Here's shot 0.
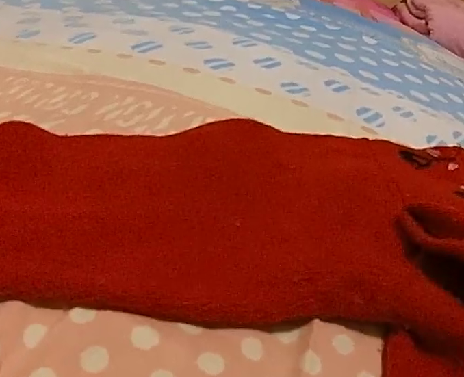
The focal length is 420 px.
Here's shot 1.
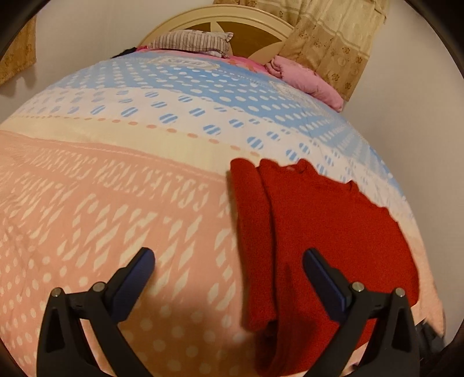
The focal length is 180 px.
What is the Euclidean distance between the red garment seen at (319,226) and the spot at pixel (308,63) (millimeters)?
1657 millimetres.

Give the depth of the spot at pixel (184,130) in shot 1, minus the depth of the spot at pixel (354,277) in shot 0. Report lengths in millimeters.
80 millimetres.

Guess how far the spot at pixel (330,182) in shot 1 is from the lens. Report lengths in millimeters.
271 millimetres.

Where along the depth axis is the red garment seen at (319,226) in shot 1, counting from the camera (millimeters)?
178 millimetres.

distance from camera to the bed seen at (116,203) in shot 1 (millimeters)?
151 millimetres.

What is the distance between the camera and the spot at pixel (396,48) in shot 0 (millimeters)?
748 millimetres.

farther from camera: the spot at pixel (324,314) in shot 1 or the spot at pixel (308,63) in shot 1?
The spot at pixel (308,63) in shot 1.

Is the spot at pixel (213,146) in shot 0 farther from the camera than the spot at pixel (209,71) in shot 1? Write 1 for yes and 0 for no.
0

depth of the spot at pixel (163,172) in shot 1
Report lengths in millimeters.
190 millimetres.

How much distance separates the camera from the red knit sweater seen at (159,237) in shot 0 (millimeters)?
177 millimetres.

